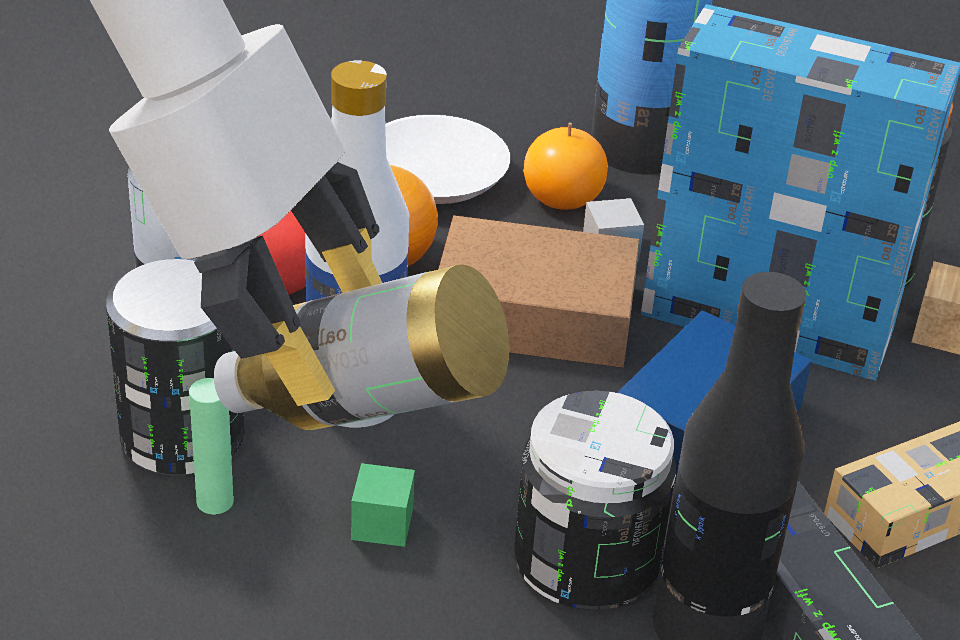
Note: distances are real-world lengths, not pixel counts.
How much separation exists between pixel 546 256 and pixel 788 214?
0.535 ft

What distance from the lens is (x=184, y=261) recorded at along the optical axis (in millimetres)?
1002

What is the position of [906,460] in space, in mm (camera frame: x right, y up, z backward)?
(248, -82, -1008)

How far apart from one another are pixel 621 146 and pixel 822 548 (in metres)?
0.432

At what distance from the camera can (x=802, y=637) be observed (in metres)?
0.922

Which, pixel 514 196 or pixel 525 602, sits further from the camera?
pixel 514 196

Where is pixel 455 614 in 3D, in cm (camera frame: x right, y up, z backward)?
(-1.3, -16.1, -94.7)

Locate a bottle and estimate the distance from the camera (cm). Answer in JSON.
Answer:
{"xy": [385, 351], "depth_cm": 76.0}

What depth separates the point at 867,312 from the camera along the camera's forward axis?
109.4 centimetres

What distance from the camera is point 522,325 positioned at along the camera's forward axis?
1.110 metres

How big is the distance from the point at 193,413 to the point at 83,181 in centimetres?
36.0

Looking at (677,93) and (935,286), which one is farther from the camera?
(935,286)

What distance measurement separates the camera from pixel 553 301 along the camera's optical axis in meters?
1.102

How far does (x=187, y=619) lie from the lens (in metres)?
0.934

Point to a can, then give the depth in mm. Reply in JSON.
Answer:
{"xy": [162, 363], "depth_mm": 961}

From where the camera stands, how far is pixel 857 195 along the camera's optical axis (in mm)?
1048

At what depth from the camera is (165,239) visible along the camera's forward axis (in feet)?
3.403

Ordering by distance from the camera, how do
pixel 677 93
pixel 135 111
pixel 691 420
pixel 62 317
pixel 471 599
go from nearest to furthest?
pixel 135 111, pixel 691 420, pixel 471 599, pixel 677 93, pixel 62 317

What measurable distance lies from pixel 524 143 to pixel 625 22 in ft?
0.457
